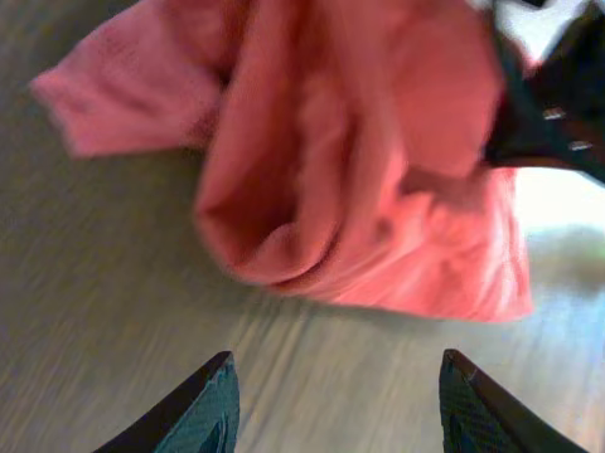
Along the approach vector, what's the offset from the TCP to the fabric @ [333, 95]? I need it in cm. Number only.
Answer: 11.0
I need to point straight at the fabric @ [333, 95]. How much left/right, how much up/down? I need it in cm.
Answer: 0.3 left; 4.6 up
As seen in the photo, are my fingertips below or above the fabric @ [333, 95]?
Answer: below
